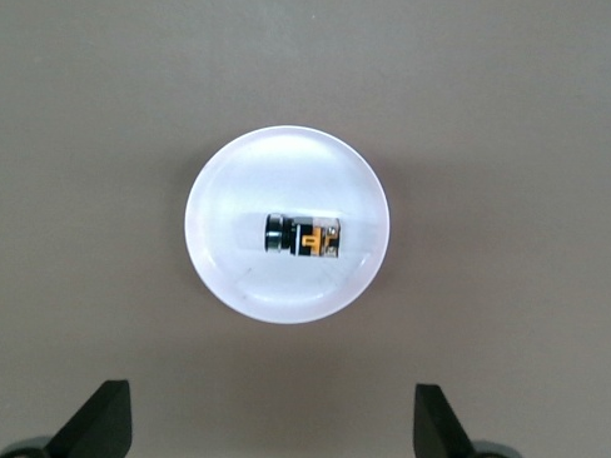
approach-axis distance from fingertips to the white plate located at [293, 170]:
283 mm
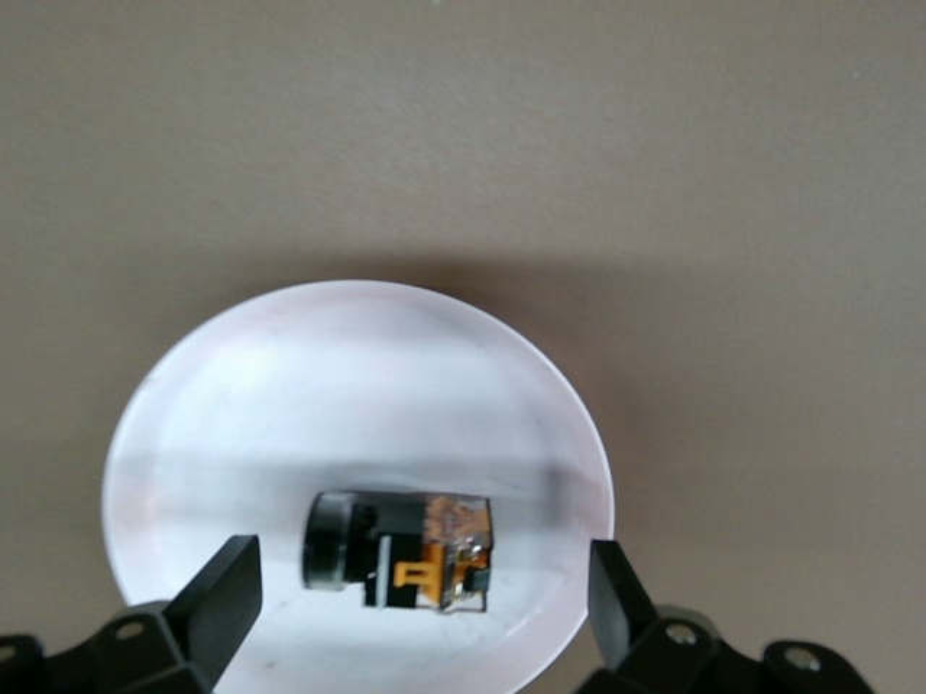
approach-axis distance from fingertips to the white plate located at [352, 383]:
47 mm
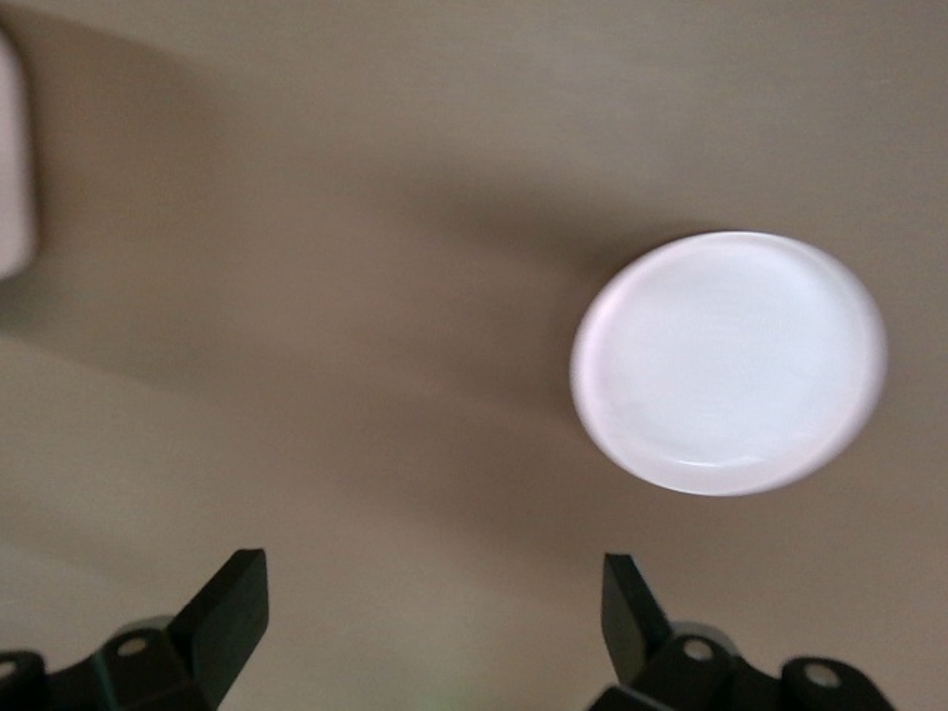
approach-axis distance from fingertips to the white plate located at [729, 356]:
219 mm
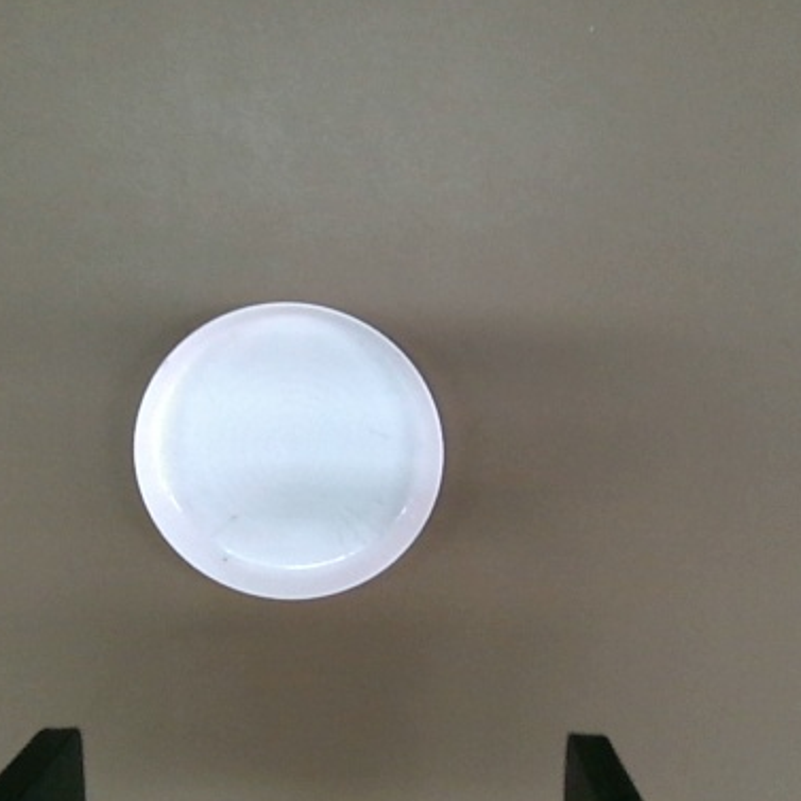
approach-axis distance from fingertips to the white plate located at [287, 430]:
345 mm
